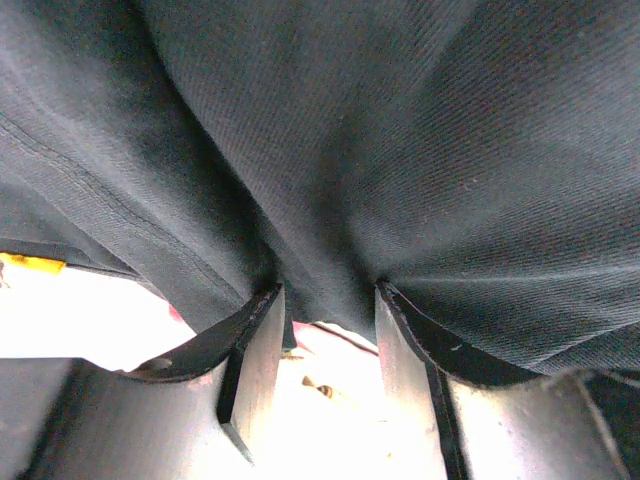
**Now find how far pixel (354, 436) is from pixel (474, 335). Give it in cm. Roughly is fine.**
I get 13 centimeters.

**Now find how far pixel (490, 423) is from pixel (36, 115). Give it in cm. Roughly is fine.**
I get 11 centimeters.

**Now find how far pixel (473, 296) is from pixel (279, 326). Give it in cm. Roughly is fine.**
I get 7 centimeters.

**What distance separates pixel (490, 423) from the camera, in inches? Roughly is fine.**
It's 2 inches away.

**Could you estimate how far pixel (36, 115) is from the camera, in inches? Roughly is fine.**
Close to 4 inches.

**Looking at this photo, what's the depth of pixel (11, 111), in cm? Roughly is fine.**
Somewhere near 9 centimeters.

